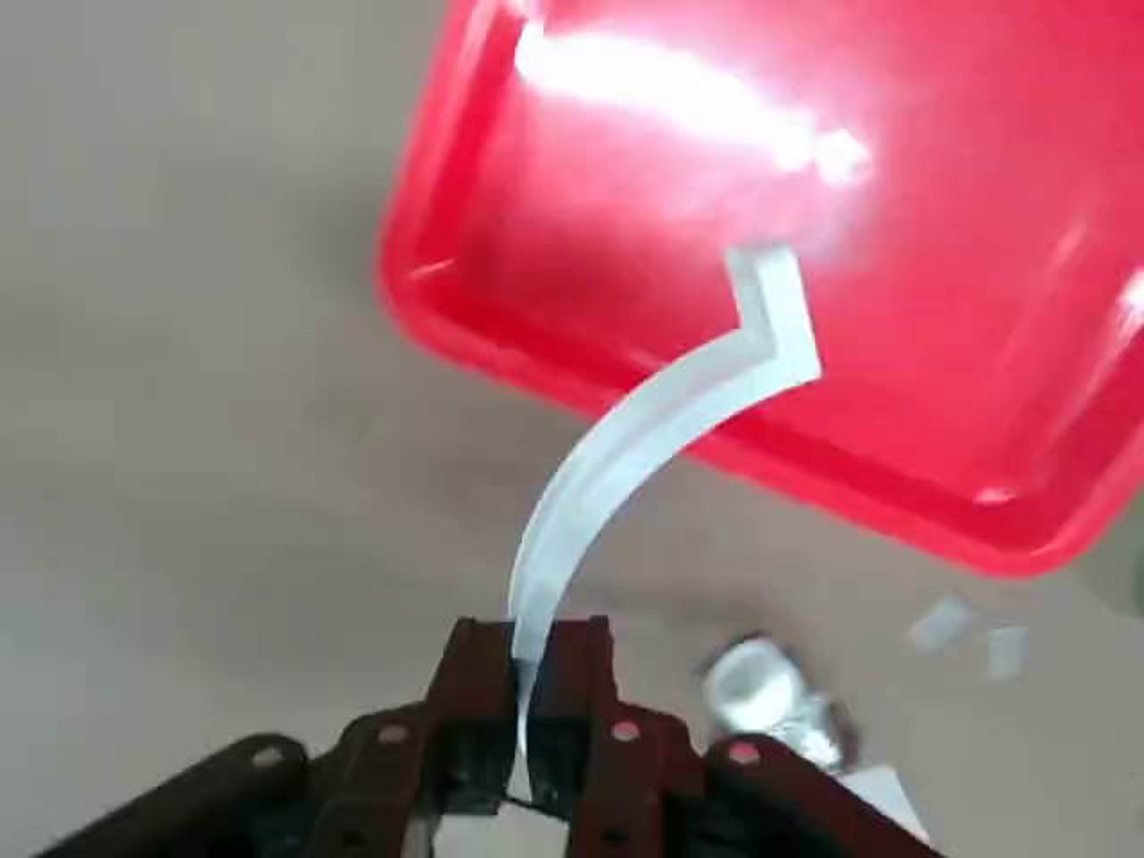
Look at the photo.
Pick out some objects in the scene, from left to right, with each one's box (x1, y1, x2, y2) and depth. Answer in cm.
red plastic tray: [381, 0, 1144, 576]; 28.5 cm
shiny silver metal object: [702, 636, 845, 774]; 33.4 cm
small white paper piece: [908, 597, 974, 654]; 35.5 cm
small white paper piece: [987, 626, 1028, 683]; 36.0 cm

